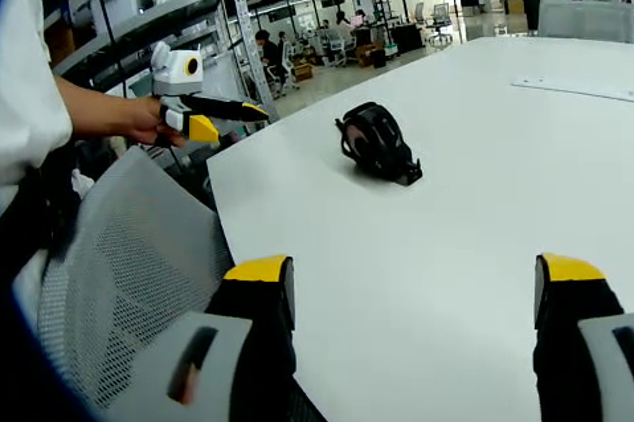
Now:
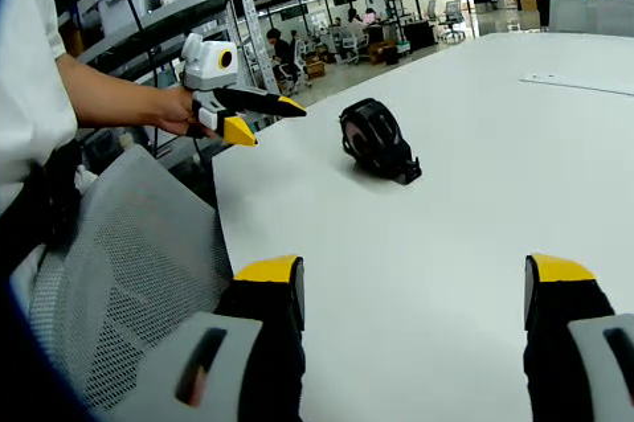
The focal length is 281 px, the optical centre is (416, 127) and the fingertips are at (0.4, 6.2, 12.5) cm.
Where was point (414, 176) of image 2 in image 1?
[415, 177]
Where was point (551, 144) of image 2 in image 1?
[545, 146]
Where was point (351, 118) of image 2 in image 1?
[353, 121]
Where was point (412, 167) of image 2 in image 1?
[413, 168]
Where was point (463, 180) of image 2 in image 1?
[463, 181]
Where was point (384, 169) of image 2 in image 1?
[386, 171]
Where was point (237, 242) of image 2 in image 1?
[240, 244]
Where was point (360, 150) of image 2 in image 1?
[361, 152]
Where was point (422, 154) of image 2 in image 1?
[422, 156]
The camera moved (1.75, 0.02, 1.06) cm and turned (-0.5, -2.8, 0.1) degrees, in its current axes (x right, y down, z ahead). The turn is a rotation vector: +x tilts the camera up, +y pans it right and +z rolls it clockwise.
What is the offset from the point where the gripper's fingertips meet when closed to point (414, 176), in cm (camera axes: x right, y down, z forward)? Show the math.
In image 1: (415, 177)
Lens distortion: small
With the camera's turn undone = (415, 177) rotated by (0.5, 2.8, -0.1) degrees = (429, 175)
Disparity in x = 429 - 414 = 15 px
Pixels from centre = 429 - 416 = 13 px
Depth = (focal length * move right - pixels from centre * move ahead) / disparity = (281 * 1.75 - 13 * 1.06) / 15 = (491.75 - 13.78) / 15 = 477.97 / 15 = 31.9 cm
Right of the camera = (x - centre x) * depth / focal length = (414 - 416) * 31.9 / 281 = -0.2 cm
Down from the camera = (y - centre y) * depth / focal length = (176 - 127) * 31.9 / 281 = 5.6 cm
From the fingertips = (right, down, depth) - fingertips = (-0.2, 5.6, 31.9) - (0.4, 6.2, 12.5) = (-0.6, -0.6, 19.4) cm
If I closed now, would that point be between the fingertips? no
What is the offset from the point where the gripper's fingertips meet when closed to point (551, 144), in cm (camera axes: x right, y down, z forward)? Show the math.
In image 1: (545, 146)
Lens distortion: small
With the camera's turn undone = (545, 146) rotated by (0.5, 2.8, -0.1) degrees = (562, 144)
Disparity in x = 562 - 551 = 11 px
Pixels from centre = 562 - 416 = 146 px
Depth = (focal length * move right - pixels from centre * move ahead) / disparity = (281 * 1.75 - 146 * 1.06) / 11 = (491.75 - 154.76) / 11 = 336.99 / 11 = 30.6 cm
Right of the camera ≈ 16.0 cm
Down from the camera ≈ 2.0 cm
From the fingertips = (right, down, depth) - fingertips = (16.0, 2.0, 30.6) - (0.4, 6.2, 12.5) = (15.6, -4.2, 18.1) cm
If I closed now, would that point be between the fingertips? no
